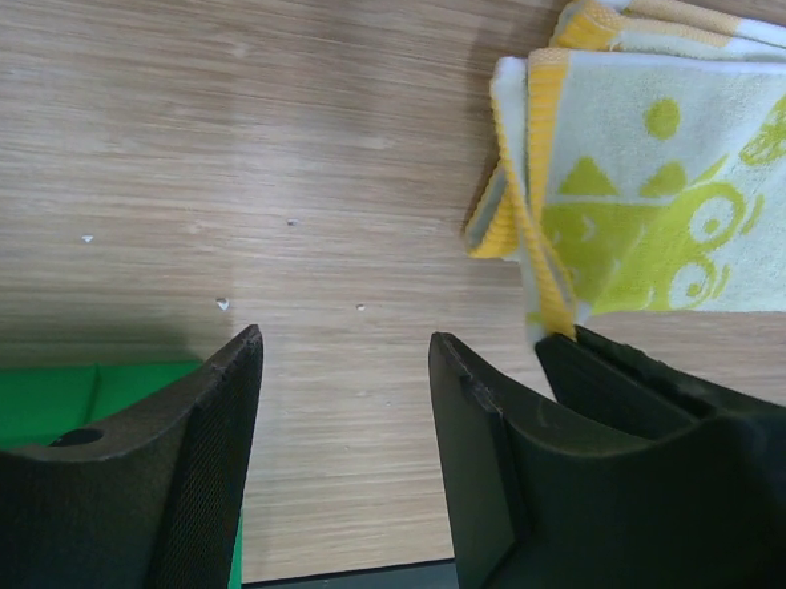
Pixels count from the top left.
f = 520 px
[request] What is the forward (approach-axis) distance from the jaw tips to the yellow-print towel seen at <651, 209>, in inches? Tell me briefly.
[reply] Roughly 3 inches.
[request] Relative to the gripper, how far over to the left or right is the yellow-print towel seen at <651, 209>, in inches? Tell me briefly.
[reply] Probably 5 inches right.
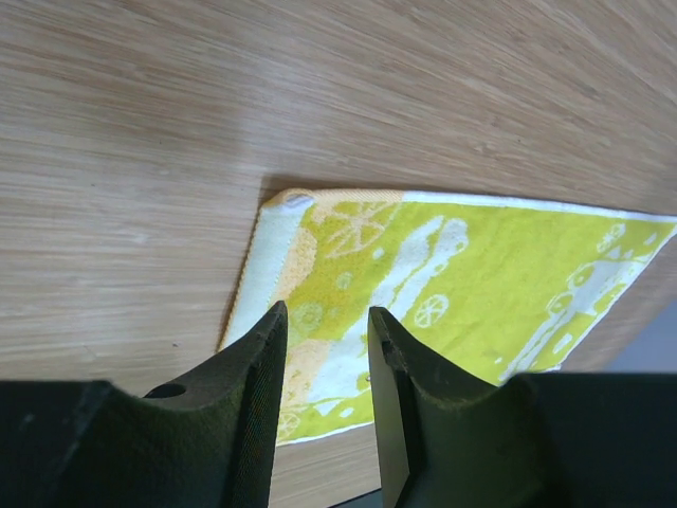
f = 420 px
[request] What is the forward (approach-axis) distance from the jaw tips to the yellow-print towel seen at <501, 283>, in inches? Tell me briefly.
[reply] Roughly 5 inches.
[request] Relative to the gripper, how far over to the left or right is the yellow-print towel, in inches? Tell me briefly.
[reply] Probably 6 inches right.
